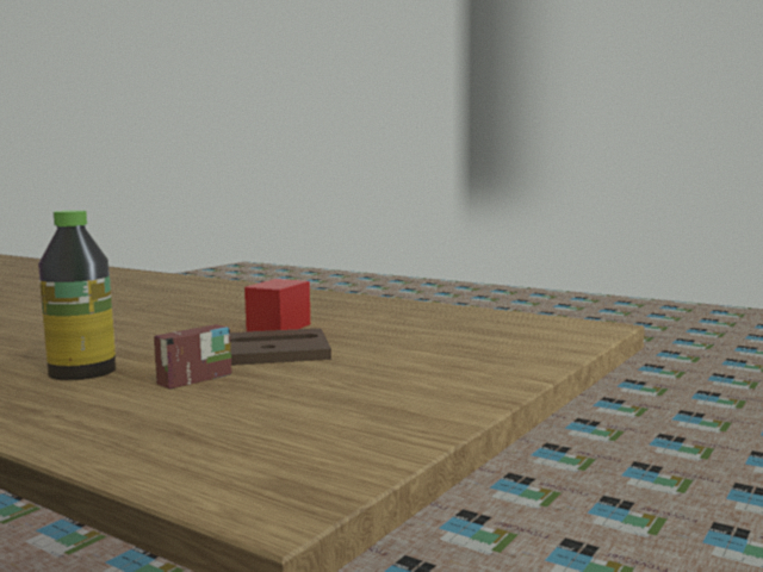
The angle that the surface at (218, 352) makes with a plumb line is 0 deg.
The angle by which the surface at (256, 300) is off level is 90 deg.
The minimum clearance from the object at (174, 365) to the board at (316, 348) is 1.4 cm.
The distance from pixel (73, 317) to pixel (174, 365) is 11.2 cm.
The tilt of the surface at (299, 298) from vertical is 0 deg.
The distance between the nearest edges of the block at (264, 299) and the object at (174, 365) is 14.8 cm.
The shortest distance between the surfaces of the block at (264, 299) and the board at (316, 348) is 1.9 cm.
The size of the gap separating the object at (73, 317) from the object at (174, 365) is 6.8 cm.
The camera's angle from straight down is 80 deg.
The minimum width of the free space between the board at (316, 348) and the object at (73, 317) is 9.8 cm.
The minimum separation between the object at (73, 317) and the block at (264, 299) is 17.9 cm.
